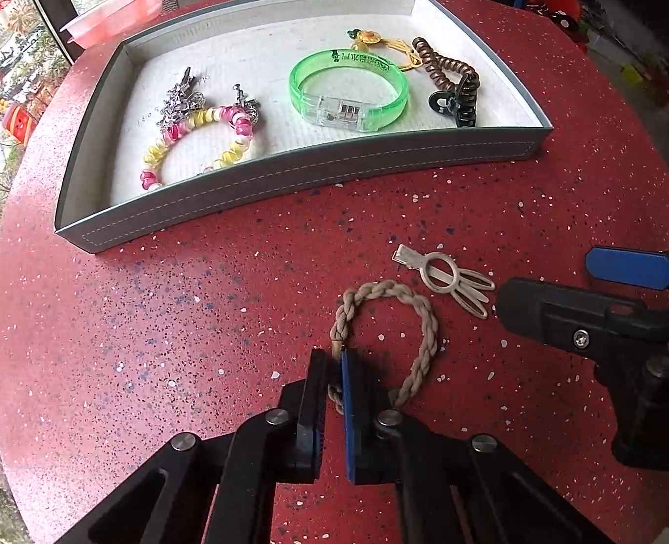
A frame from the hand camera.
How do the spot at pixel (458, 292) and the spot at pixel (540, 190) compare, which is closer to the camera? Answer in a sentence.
The nearer one is the spot at pixel (458, 292).
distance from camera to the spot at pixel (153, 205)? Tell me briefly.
Estimated at 4.8 in.
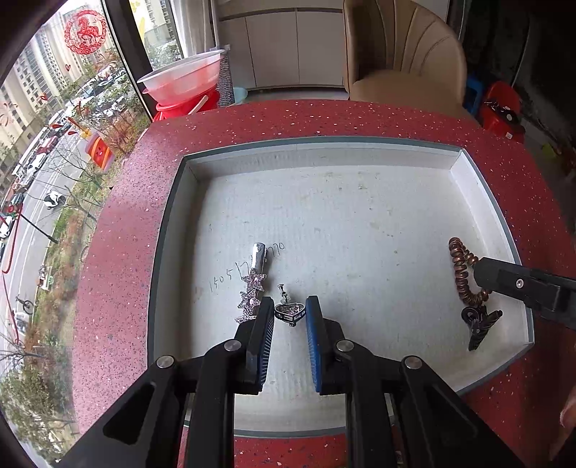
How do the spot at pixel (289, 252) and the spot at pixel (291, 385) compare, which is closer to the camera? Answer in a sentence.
The nearer one is the spot at pixel (291, 385).
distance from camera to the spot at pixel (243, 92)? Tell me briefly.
Estimated at 44.1 in.
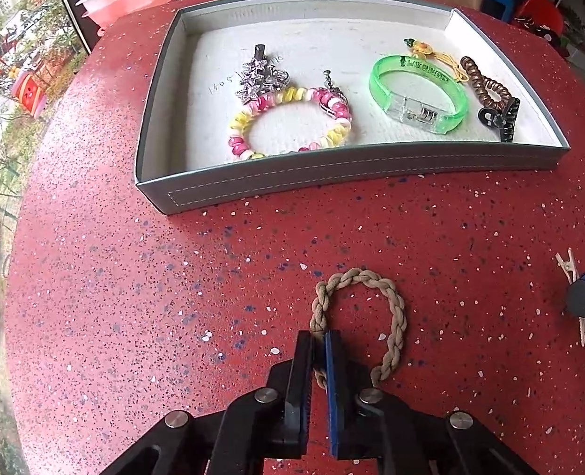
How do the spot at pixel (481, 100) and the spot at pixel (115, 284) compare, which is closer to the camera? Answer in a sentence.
The nearer one is the spot at pixel (115, 284).
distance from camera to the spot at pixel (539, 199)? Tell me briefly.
Estimated at 6.3 in.
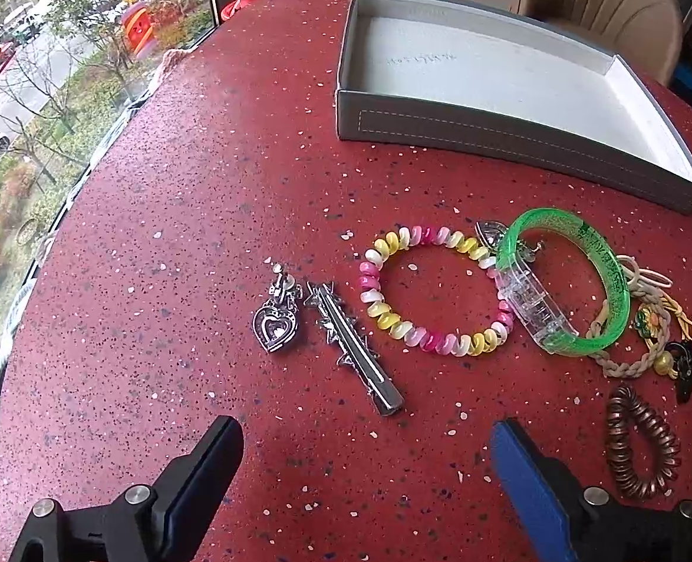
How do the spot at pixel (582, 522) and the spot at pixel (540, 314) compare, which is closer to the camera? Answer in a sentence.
The nearer one is the spot at pixel (582, 522).
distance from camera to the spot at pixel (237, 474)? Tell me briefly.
Estimated at 4.9 in.
